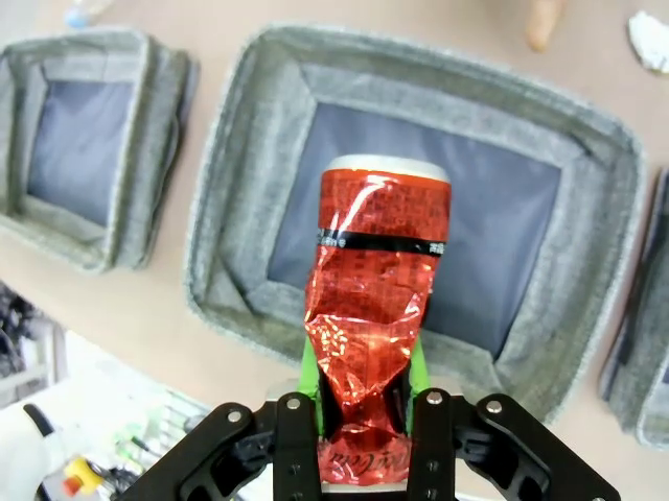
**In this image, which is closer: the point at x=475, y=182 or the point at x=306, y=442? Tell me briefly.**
The point at x=306, y=442 is the nearer one.

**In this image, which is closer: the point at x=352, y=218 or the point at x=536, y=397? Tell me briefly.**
The point at x=352, y=218 is the nearer one.

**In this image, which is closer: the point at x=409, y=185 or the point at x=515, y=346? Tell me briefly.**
The point at x=409, y=185 is the nearer one.

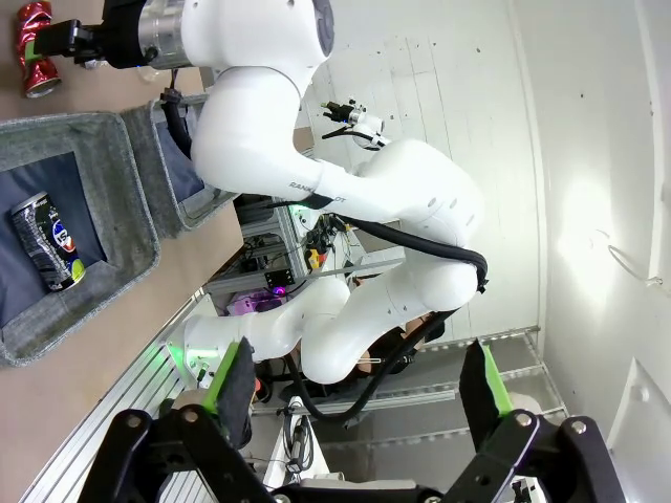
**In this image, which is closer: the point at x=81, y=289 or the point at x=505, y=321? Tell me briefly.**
The point at x=81, y=289 is the nearer one.

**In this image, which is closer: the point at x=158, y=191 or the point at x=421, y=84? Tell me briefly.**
The point at x=158, y=191 is the nearer one.

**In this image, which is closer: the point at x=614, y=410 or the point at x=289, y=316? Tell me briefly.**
The point at x=289, y=316 is the nearer one.

